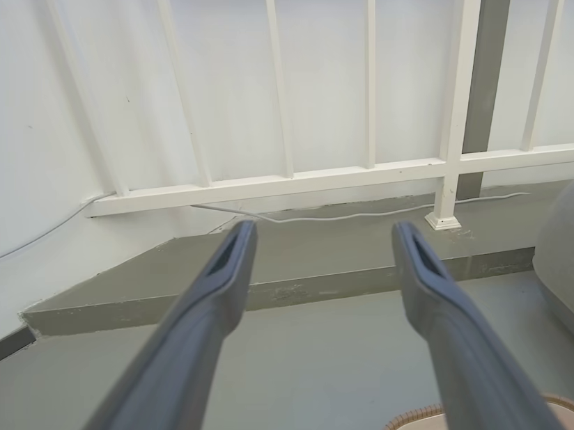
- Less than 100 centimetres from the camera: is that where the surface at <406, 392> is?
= Yes
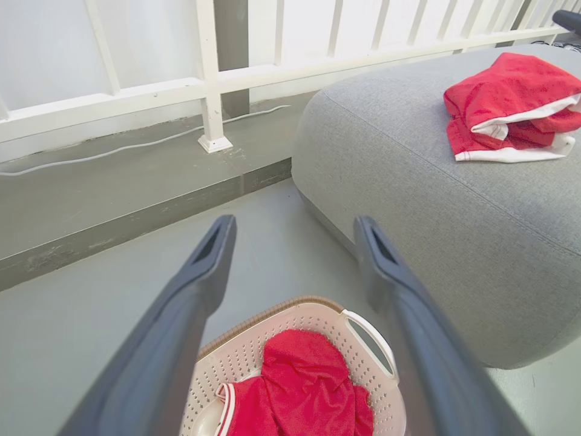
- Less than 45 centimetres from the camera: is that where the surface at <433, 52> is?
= No
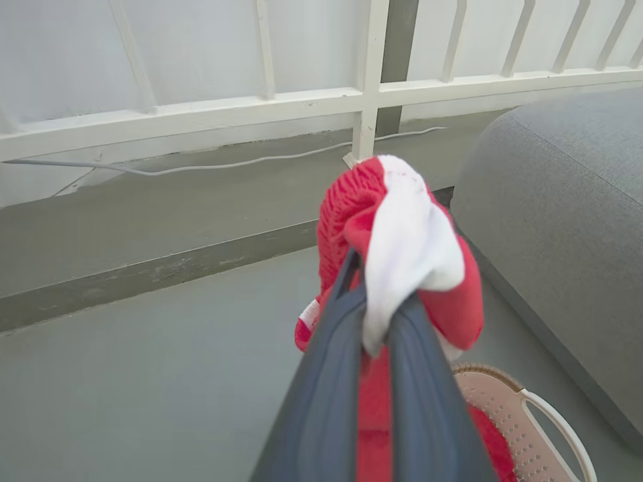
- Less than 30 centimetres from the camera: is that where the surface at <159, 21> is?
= No
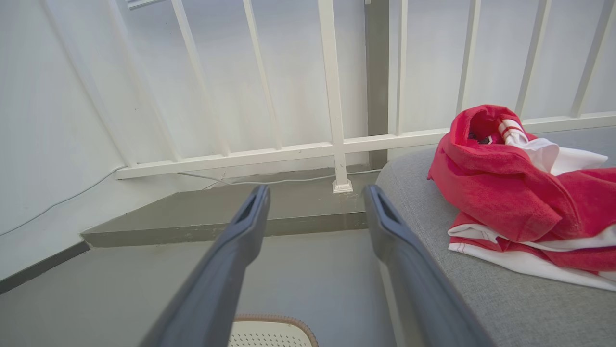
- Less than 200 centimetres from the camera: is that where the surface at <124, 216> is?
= Yes
